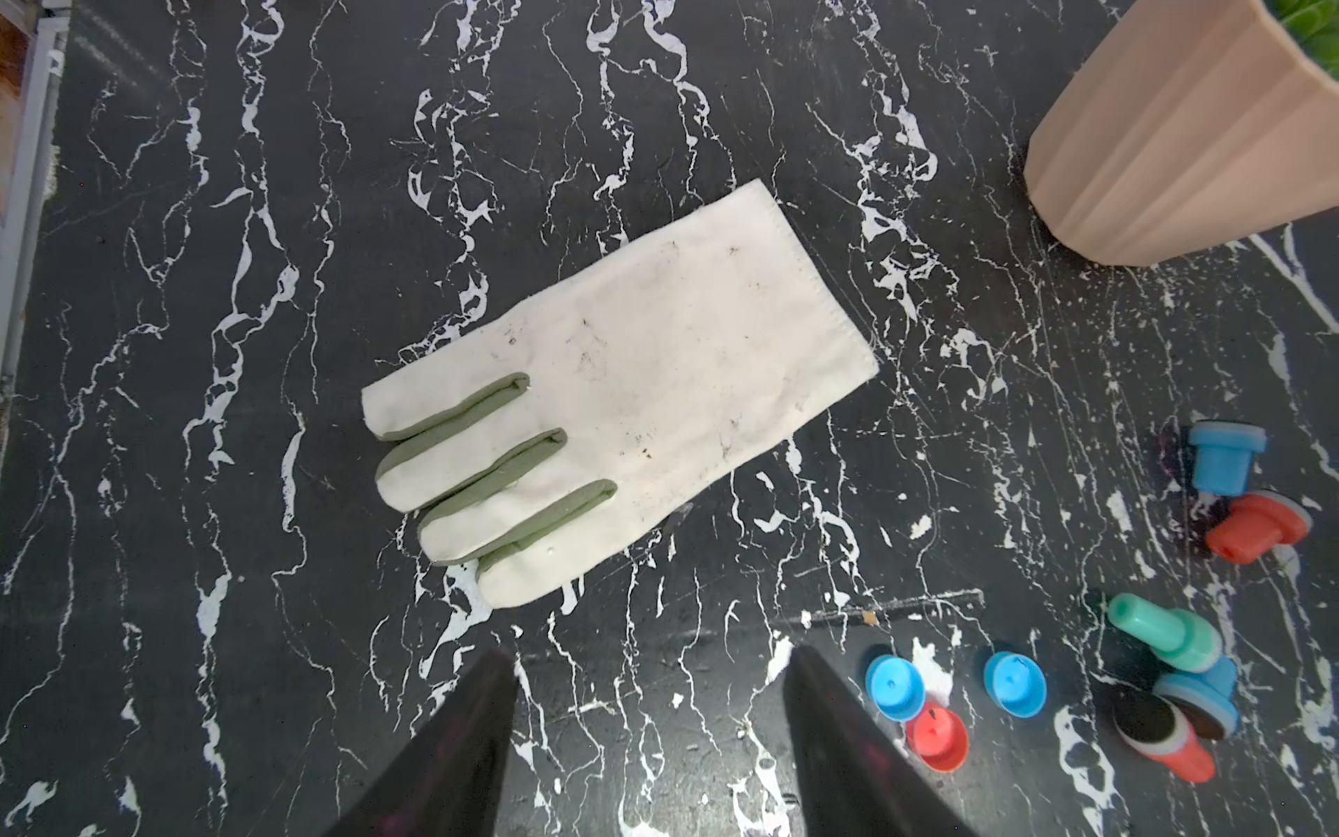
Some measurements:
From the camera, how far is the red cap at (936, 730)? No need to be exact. It's 228mm away.
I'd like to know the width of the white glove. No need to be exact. Just about 132mm.
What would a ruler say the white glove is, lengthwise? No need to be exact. Roughly 231mm at its longest.
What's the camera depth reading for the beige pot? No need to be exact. The depth is 206mm.
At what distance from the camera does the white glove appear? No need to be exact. The camera is 252mm from the white glove.
